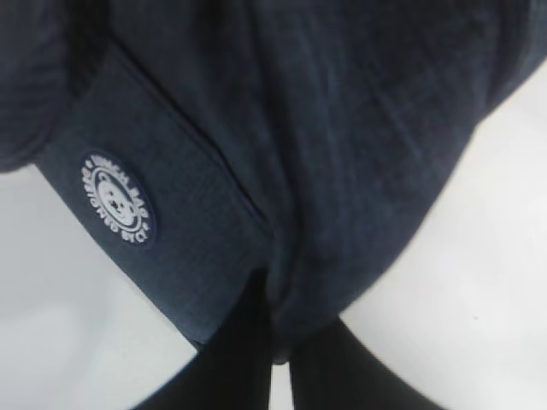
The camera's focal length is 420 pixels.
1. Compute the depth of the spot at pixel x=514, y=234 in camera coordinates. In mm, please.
244 millimetres
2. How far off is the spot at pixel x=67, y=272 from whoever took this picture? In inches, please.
8.1 inches
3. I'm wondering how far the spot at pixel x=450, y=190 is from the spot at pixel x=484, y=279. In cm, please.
5.3 centimetres
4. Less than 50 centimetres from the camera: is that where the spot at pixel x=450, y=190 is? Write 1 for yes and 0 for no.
1
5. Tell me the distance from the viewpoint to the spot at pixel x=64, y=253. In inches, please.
8.2 inches
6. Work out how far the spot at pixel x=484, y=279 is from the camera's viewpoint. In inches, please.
9.3 inches
